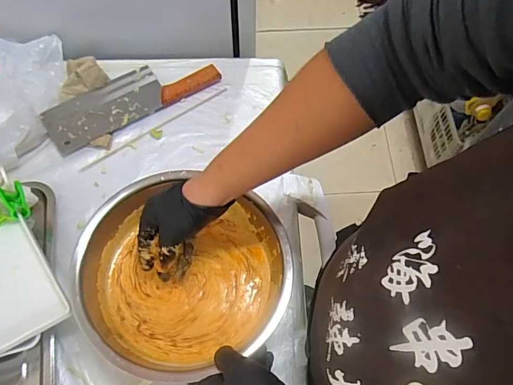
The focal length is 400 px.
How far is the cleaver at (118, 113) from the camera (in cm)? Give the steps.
Edges: (53, 143), (213, 65)
True size ≈ 32.2 cm
Size in the image = √((213 − 53)² + (143 − 65)²) = 178 px
Distance from the camera = focal length × true size ÷ size in the image = 400 × 32.2 ÷ 178 = 72.4 cm
